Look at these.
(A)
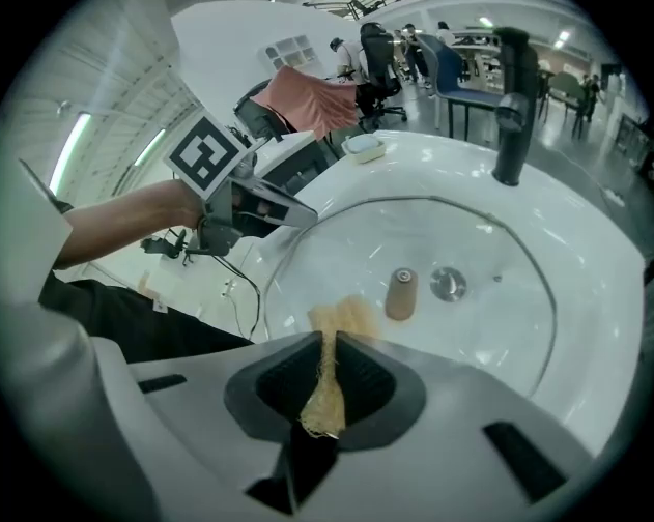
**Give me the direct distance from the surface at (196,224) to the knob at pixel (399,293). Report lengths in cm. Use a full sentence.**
The straight-line distance between the surface at (196,224) and the knob at pixel (399,293) is 25.0 centimeters.

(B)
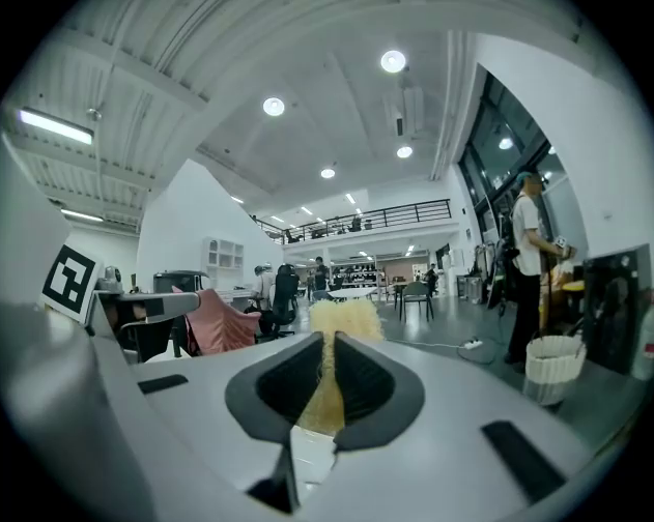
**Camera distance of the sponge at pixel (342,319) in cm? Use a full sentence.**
The distance between the lens and the sponge at pixel (342,319) is 11.5 centimeters.

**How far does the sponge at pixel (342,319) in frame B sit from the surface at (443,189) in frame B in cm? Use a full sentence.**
The direct distance between the surface at (443,189) in frame B and the sponge at pixel (342,319) in frame B works out to 614.4 centimeters.

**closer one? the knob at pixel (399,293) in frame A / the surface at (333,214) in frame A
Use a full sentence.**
Comparing the knob at pixel (399,293) in frame A and the surface at (333,214) in frame A, the smaller distance from the camera belongs to the knob at pixel (399,293) in frame A.

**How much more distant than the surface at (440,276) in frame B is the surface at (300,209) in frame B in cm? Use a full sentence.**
The additional distance from the camera to the surface at (300,209) in frame B, beyond the surface at (440,276) in frame B, is 169.1 centimeters.

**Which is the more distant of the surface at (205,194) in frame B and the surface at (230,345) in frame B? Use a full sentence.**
Of the surface at (205,194) in frame B and the surface at (230,345) in frame B, the more remote from the camera is the surface at (205,194) in frame B.

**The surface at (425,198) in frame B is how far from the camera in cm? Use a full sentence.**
The camera is separated from the surface at (425,198) in frame B by 446.8 centimeters.

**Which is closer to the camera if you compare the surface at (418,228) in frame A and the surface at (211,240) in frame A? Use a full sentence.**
The surface at (418,228) in frame A and the surface at (211,240) in frame A differ in depth, and the closer of them is the surface at (211,240) in frame A.

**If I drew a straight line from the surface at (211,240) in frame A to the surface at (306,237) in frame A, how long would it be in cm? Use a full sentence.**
Measured in 3D, the distance from the surface at (211,240) in frame A to the surface at (306,237) in frame A is 13.2 centimeters.

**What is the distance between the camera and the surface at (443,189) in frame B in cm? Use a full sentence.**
From where the picture was taken, the surface at (443,189) in frame B is about 420.9 centimeters away.

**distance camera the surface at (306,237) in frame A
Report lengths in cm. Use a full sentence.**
The camera's distance to the surface at (306,237) in frame A comes out to 23.4 centimeters.

